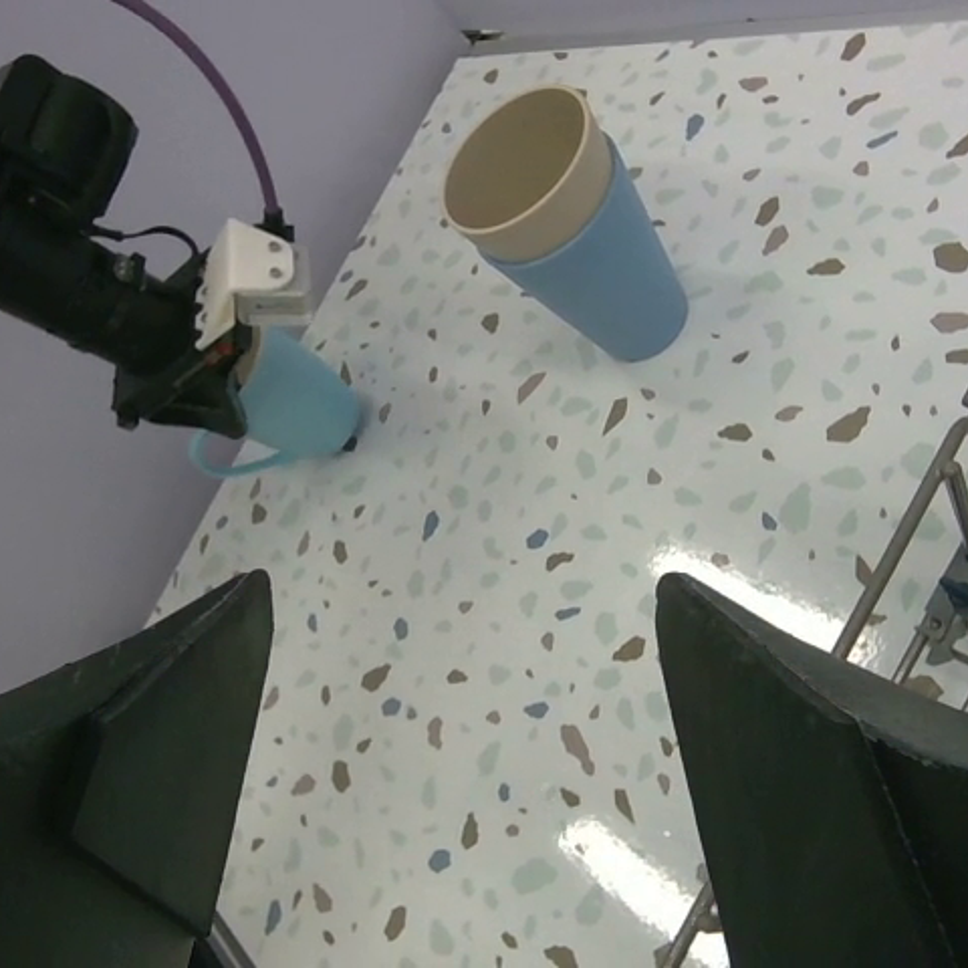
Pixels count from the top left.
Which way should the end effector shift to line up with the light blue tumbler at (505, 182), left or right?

Right.

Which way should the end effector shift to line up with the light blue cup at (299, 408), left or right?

Left.

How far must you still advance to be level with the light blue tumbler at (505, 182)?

329 mm.

